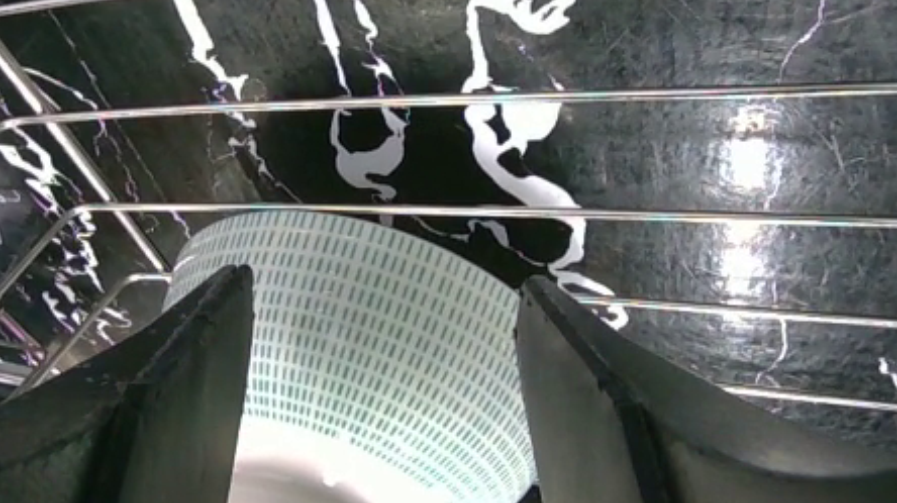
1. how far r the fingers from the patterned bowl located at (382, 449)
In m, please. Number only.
0.042
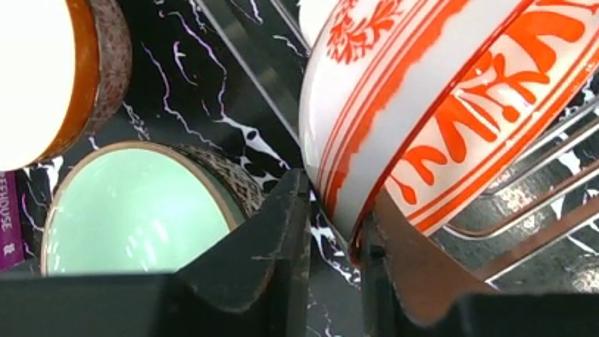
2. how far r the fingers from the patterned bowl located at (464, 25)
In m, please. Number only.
0.062
